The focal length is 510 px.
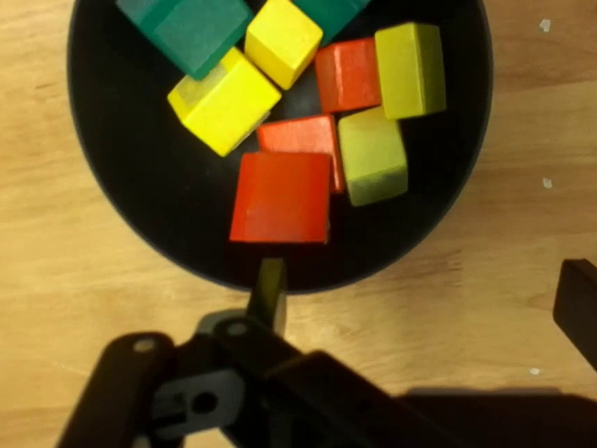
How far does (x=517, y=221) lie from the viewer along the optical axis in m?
0.262

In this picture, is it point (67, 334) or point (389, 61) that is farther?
point (67, 334)

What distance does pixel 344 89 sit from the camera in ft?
0.744

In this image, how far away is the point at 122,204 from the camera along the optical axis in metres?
0.219

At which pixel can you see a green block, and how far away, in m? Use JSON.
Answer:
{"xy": [203, 29], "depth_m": 0.223}

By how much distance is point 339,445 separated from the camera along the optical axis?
3.09 inches

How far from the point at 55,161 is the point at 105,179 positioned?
98mm

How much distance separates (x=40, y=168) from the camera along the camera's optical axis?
300 millimetres

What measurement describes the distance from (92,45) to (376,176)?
0.433ft

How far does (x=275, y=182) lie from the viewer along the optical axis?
22.5 centimetres

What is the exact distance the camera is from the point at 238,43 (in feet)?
0.849

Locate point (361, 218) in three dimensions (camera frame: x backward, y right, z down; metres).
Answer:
(-0.247, 0.031, -0.003)

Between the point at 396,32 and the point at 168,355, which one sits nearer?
the point at 168,355

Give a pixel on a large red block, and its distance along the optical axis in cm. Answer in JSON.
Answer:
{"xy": [281, 198], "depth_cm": 22.1}

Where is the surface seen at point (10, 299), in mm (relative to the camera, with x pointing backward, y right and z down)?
(-323, -176, 47)

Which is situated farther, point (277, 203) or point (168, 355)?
point (277, 203)

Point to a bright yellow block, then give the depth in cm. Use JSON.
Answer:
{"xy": [284, 40], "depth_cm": 22.5}

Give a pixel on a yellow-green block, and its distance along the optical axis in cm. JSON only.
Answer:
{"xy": [410, 70], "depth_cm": 20.9}

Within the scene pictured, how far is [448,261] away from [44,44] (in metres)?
0.248

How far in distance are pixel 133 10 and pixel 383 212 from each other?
0.451 ft

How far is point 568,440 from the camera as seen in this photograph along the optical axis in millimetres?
80
